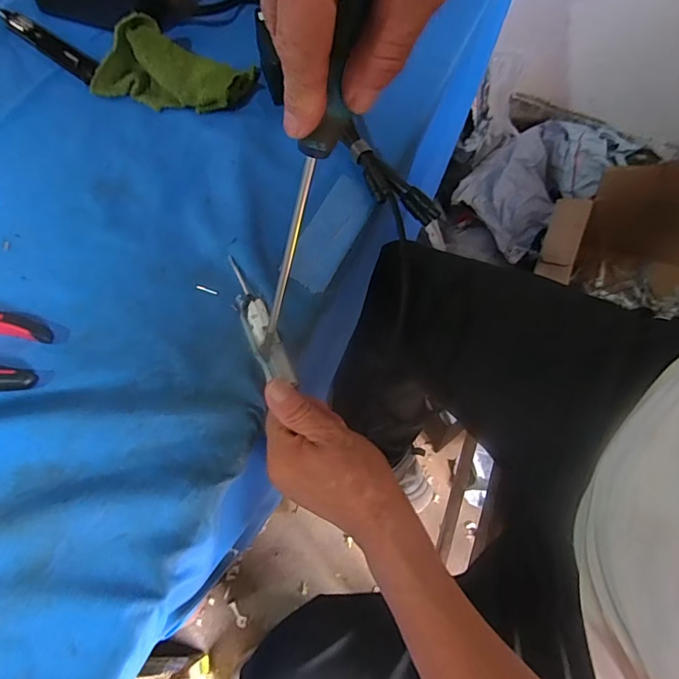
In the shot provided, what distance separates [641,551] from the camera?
329 millimetres

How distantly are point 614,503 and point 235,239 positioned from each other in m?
0.354

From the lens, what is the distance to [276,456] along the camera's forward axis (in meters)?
0.305

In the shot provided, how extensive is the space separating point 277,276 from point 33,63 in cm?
34.0

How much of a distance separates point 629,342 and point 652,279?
0.664m

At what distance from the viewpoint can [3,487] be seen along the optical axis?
305 millimetres

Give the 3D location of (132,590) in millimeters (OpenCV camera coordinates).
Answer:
(-125, 151, 281)

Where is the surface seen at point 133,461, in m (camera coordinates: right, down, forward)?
(-0.139, 0.082, 0.314)

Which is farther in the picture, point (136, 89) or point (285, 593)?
point (285, 593)

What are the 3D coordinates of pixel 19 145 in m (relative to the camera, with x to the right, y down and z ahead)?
(-0.285, -0.172, 0.423)

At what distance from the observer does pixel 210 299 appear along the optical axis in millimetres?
367

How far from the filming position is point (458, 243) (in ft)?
3.340

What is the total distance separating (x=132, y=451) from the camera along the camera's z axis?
12.51 inches

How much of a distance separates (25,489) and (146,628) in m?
0.119

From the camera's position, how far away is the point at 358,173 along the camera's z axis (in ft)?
1.380

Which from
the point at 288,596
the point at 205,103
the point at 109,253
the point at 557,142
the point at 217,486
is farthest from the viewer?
the point at 557,142

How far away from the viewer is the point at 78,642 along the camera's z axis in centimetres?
27.3

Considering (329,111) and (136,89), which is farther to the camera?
(136,89)

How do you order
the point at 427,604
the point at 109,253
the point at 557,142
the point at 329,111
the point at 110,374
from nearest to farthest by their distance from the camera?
the point at 329,111, the point at 427,604, the point at 110,374, the point at 109,253, the point at 557,142

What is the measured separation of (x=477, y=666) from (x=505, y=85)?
942mm

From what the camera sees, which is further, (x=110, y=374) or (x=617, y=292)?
(x=617, y=292)

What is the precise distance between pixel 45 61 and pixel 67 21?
0.064 metres

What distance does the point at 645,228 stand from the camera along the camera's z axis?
907 mm
